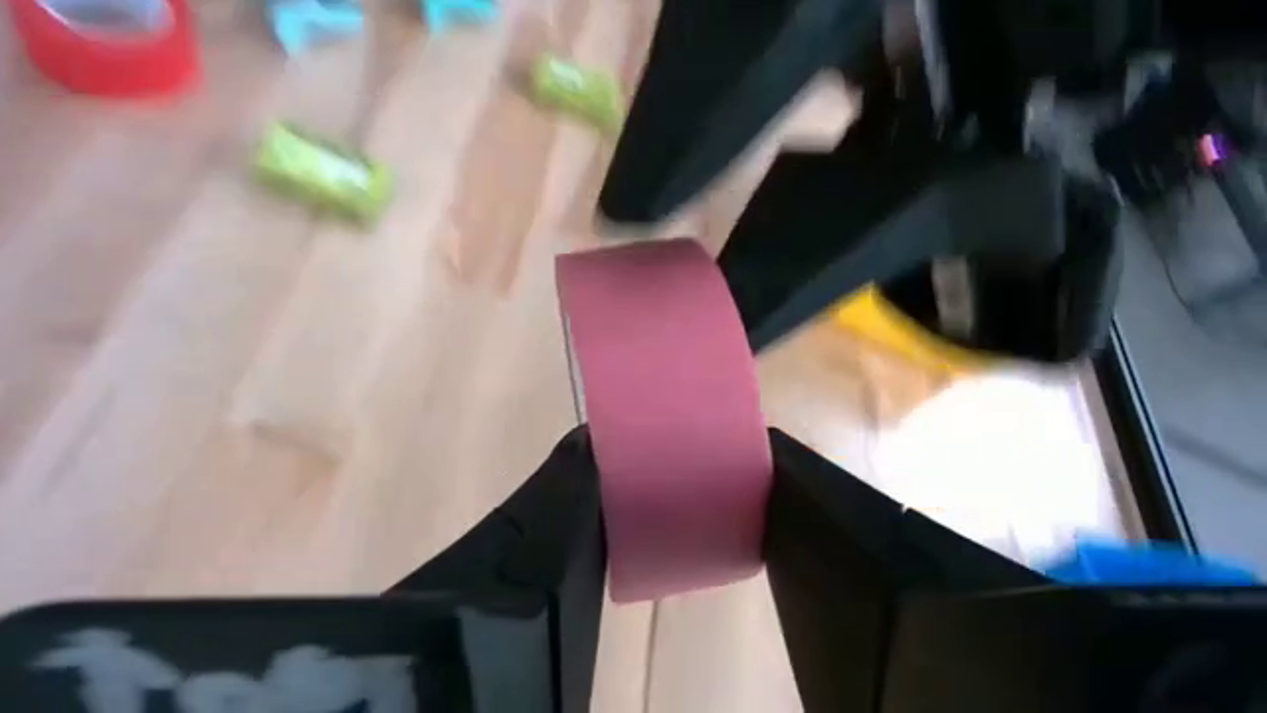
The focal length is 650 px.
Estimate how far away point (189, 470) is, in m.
0.21
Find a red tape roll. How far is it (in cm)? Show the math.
Position in the image: (662, 353)
Edge pixels: (591, 430), (758, 401)
Span in pixels = √((758 - 591)² + (430 - 401)²) = 169 px
True span ≈ 2.4 cm
Depth = focal length × true span / span in pixels = 650 × 2.4 / 169 = 9.2 cm
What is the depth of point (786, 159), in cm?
15.2
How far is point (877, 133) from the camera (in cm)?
14.1
